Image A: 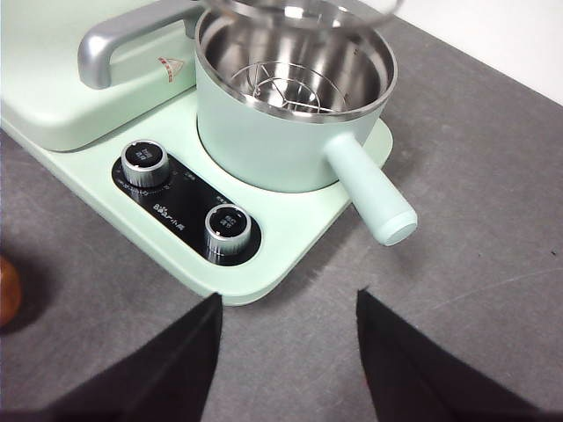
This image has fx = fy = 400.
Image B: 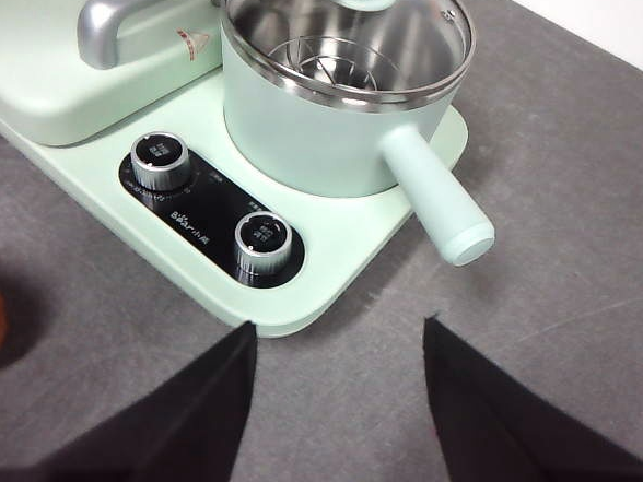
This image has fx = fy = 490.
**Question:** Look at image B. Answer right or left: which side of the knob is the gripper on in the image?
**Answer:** Right.

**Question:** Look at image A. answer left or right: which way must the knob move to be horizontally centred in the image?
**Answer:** Right.

